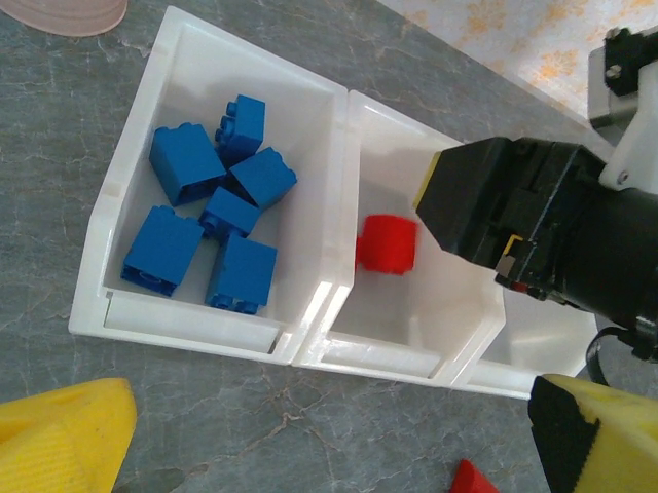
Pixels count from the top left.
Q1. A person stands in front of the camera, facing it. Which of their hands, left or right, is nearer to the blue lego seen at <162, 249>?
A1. right

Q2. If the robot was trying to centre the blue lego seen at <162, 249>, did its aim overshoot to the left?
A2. no

